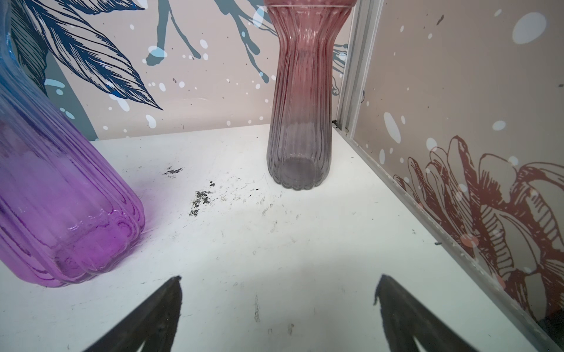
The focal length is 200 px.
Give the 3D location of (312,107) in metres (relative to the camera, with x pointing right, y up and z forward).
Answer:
(0.039, 0.076, 0.245)

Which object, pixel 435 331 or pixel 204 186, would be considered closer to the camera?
pixel 435 331

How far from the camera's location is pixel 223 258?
0.715 feet

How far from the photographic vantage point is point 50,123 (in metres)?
0.148

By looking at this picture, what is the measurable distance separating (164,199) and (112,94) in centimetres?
27.2

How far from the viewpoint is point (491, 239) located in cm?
23.9

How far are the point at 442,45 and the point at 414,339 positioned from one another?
1.090 ft

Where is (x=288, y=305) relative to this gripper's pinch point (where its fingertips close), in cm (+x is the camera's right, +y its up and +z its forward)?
(0.8, -6.5, 9.0)

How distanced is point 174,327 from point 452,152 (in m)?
0.345

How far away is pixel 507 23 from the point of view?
19.6 centimetres

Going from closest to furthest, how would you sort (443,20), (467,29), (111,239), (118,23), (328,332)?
(328,332)
(111,239)
(467,29)
(443,20)
(118,23)

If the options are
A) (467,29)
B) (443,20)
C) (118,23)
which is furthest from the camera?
(118,23)

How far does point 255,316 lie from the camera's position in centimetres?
17.7

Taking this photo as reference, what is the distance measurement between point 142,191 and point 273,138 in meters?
0.212

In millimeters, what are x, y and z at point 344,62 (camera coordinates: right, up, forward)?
(145, 237, 451)

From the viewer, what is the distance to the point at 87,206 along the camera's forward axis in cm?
17.4

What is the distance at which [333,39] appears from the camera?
0.215 meters

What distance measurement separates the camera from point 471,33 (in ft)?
0.746

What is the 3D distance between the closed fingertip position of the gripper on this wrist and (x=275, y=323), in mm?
107

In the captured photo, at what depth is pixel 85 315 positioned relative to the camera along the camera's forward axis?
0.176 m

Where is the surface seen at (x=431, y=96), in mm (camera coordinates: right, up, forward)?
(218, 104, 286)

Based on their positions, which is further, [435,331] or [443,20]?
[443,20]

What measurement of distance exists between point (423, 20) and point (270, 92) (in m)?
0.290

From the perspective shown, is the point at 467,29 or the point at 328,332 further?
the point at 467,29

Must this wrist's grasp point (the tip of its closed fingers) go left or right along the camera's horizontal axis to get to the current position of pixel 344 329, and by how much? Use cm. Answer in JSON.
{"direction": "right", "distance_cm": 5.5}

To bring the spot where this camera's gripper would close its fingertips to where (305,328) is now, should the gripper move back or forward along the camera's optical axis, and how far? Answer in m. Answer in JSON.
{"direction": "forward", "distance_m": 0.077}

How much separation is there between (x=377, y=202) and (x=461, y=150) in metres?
0.121
